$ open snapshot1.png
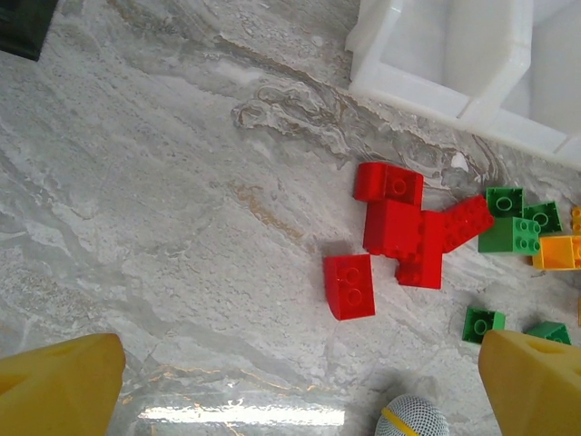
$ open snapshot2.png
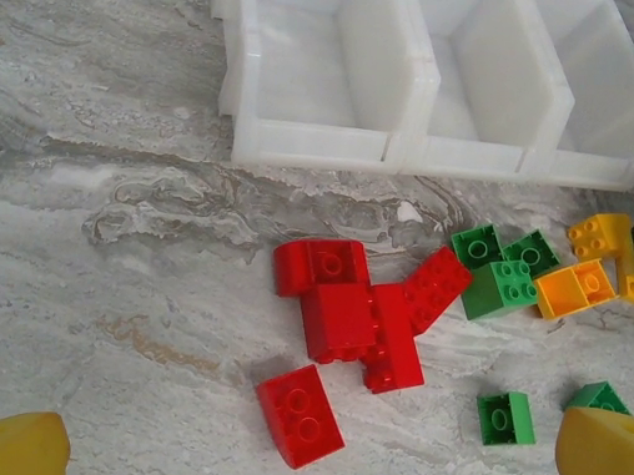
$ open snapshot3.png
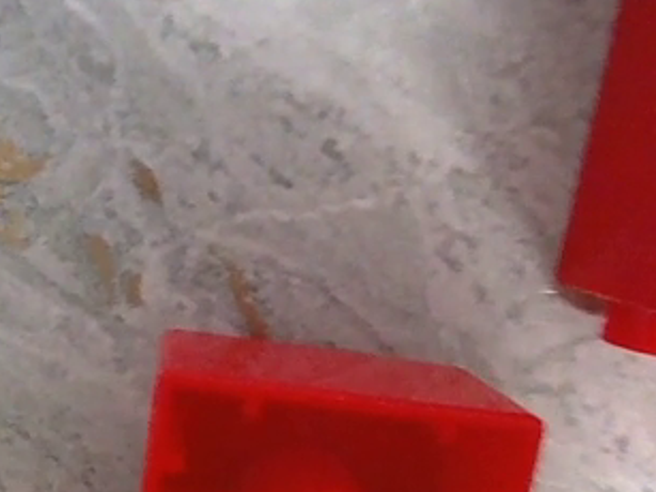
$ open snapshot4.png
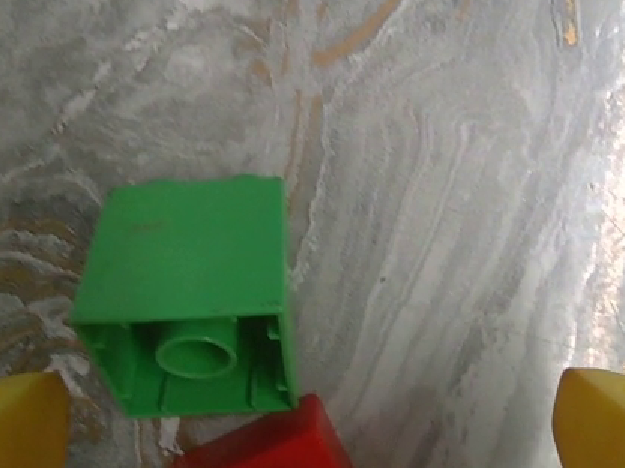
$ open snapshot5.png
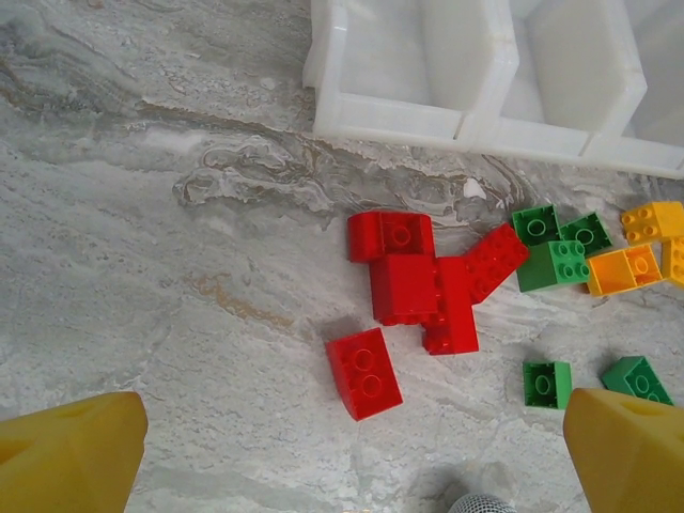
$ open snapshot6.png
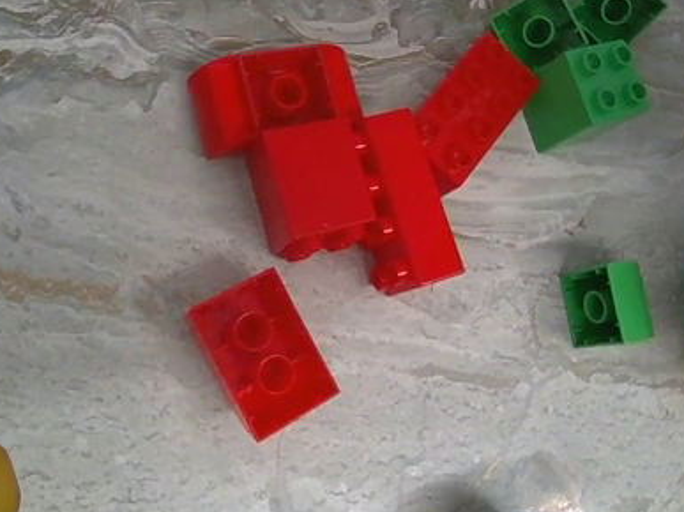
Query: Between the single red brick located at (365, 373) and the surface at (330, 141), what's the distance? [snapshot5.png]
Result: About 16.7 cm, straight-line.
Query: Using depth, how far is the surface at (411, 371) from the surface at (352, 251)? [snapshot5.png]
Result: approx 9.0 cm
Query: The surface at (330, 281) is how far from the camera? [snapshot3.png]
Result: Approximately 8.9 cm.
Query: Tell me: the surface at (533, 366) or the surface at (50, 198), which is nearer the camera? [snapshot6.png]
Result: The nearer one is the surface at (50, 198).
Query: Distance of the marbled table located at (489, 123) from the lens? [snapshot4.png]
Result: 11.4 cm, roughly.
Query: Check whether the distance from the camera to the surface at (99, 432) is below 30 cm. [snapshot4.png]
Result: yes
